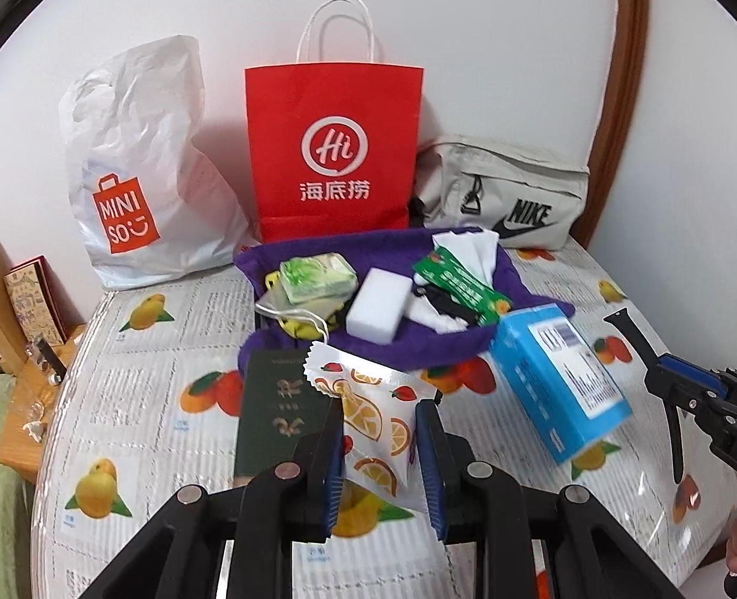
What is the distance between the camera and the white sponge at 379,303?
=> Looking through the camera, the white sponge at 379,303 is about 14 in away.
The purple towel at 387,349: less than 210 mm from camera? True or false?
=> False
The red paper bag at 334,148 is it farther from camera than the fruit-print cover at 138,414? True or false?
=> True
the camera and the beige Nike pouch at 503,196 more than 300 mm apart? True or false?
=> True
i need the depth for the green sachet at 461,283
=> The z-distance from the camera to the green sachet at 461,283 is 16 in.
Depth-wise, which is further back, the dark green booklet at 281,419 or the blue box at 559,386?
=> Of the dark green booklet at 281,419 and the blue box at 559,386, the more remote from the camera is the blue box.
